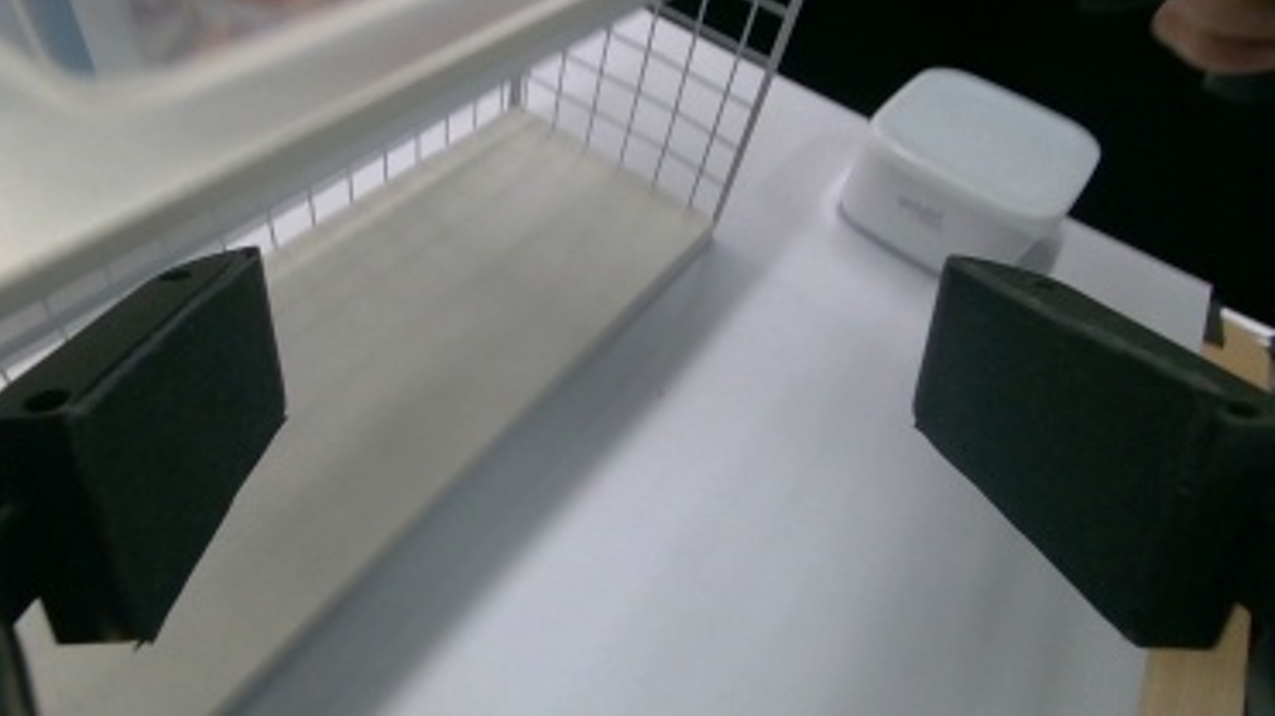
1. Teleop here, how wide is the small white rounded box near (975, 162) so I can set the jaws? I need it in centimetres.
10.8
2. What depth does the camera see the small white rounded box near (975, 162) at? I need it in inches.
16.3
